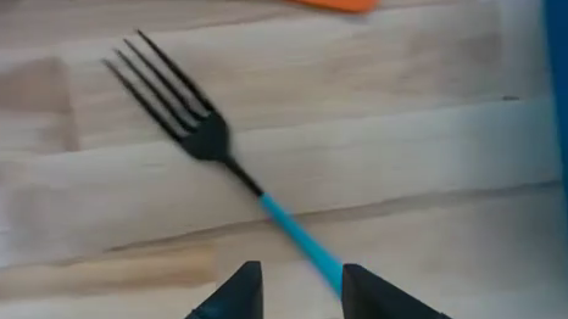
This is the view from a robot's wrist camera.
In the frame, is the teal-handled fork near x=176, y=104 right or left of the jaws? -> Left.
How should the gripper move laterally to back off from the teal handle near x=328, y=263: to the right or to the left? -> Left.
Does a 5 cm forward stroke of the gripper leave the fingertips short of the teal-handled fork near x=176, y=104? Return a boolean. -> True
On the screen, to get to the teal-handled fork near x=176, y=104, which vertical direction does the teal handle near x=328, y=263 need to take? -> Up.
